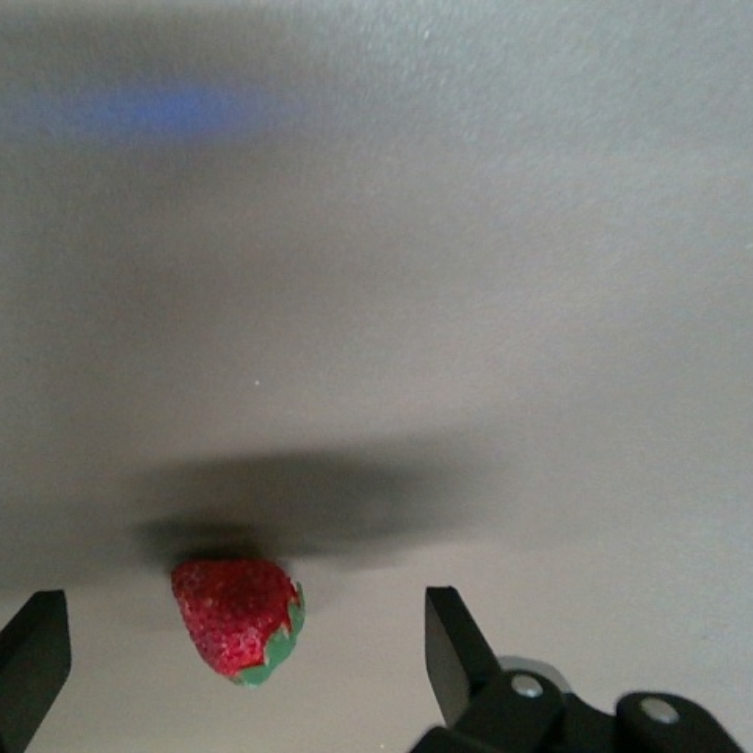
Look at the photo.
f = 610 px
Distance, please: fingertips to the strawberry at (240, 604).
approximately 0.3 in
